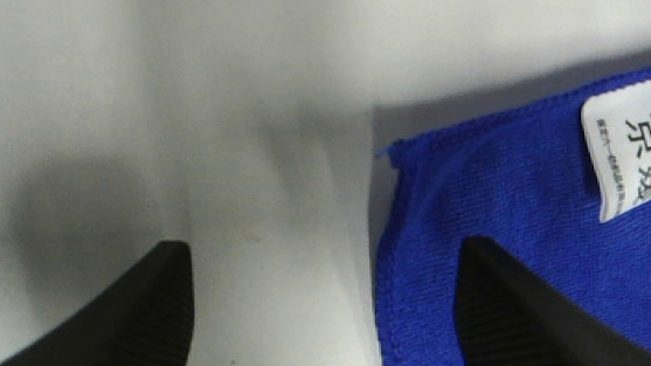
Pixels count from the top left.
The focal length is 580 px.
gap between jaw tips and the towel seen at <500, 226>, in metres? 0.050 m.
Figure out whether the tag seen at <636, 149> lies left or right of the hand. Right.
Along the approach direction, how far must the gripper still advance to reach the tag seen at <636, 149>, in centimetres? 2.6 cm.
